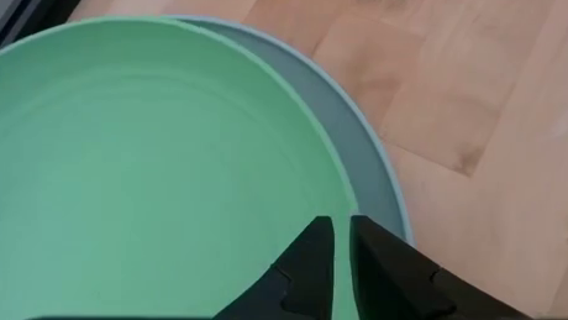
Let me know the depth of point 198,192.
Answer: 188 millimeters.
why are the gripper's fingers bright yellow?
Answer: they aren't yellow, the gripper's fingers are black.
Tell me the distance between point 198,192 and the spot near 379,167.
Answer: 84 millimeters.
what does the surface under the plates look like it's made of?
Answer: it looks like light wood, or something with a wood-grain finish.
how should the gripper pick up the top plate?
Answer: pinch it by the rim
